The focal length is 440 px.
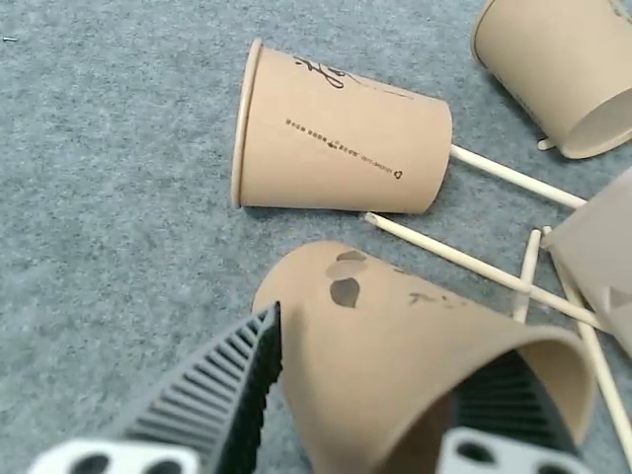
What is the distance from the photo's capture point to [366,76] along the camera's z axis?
28.3 centimetres

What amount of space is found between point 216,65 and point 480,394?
0.852 feet

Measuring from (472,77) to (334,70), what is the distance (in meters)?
0.14

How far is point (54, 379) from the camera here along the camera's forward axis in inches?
7.06

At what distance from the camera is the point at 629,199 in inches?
6.12

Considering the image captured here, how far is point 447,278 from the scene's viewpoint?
208 millimetres

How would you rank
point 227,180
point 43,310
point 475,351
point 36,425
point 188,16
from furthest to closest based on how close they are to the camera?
point 188,16, point 227,180, point 43,310, point 36,425, point 475,351

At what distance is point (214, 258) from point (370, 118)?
3.76 inches

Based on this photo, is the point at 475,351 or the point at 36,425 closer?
the point at 475,351

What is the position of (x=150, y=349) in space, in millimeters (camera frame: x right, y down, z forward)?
(-69, 46, 187)

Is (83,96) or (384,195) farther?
(83,96)

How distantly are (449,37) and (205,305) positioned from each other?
245mm

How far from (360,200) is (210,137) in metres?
0.10

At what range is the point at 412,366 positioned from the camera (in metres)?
0.09

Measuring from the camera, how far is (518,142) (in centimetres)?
25.6

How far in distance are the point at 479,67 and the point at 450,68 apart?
19 mm

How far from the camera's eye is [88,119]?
0.26 m

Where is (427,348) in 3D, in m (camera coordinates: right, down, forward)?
(0.024, 0.023, 0.095)

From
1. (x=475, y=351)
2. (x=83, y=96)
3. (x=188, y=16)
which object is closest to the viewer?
(x=475, y=351)

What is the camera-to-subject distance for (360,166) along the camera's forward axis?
181 millimetres

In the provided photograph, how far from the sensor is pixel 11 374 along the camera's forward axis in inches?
7.07

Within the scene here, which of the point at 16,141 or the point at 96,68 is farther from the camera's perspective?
the point at 96,68

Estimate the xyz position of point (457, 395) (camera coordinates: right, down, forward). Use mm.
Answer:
(28, 31, 89)
